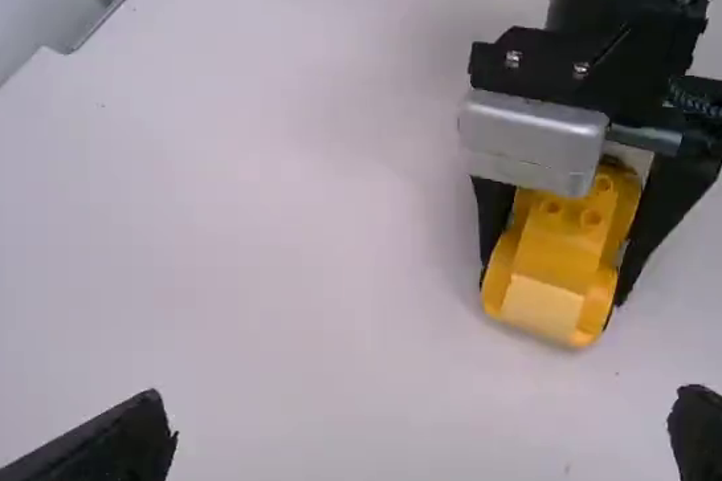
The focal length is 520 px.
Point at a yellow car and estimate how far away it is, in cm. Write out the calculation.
Position in the image: (555, 263)
Opposite edges: (501, 233), (619, 262)
Size in the image = sqrt((619 - 501)**2 + (262 - 233)**2) = 122 px
Real size ~ 5.3 cm
Distance = focal length * real size / size in the image = 520 * 5.3 / 122 = 22.6 cm
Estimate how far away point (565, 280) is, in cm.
22.1
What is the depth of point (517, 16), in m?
0.327
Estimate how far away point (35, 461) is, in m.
0.067
